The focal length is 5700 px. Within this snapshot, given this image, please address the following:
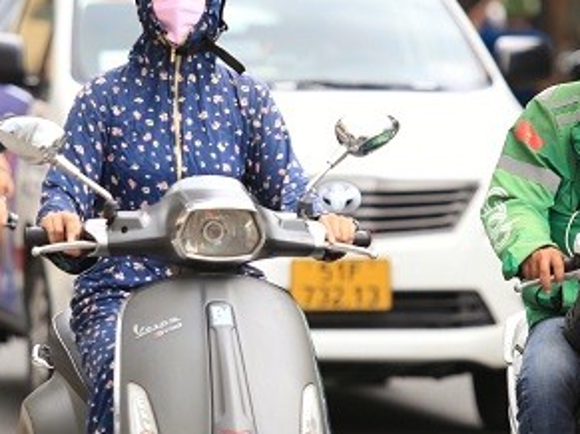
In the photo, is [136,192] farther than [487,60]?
No

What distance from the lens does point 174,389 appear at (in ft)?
37.4

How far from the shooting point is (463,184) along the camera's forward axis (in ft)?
72.4

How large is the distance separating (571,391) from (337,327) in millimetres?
9427

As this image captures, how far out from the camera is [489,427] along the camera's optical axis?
2369 centimetres

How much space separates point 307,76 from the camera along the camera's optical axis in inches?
903

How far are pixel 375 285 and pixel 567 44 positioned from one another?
136 feet

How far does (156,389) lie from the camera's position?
11436 millimetres

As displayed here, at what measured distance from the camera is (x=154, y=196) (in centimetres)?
1263

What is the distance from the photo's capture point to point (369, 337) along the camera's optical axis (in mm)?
21721

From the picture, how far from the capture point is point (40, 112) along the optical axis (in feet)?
75.8

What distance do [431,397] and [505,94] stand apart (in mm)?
3087

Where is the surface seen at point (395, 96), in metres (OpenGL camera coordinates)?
(0.42, 0.48, -22.76)

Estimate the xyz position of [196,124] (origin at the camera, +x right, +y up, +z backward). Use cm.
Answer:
(-21, 21, -1264)

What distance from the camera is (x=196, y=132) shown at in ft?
41.4

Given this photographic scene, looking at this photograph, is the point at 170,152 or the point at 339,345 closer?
the point at 170,152

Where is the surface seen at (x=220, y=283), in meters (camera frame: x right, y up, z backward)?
(-0.14, -0.14, -11.61)

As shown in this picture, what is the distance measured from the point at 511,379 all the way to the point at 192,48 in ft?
3.60

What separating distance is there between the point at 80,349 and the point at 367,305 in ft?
30.6

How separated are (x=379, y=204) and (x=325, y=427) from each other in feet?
34.5

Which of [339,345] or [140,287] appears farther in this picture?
[339,345]
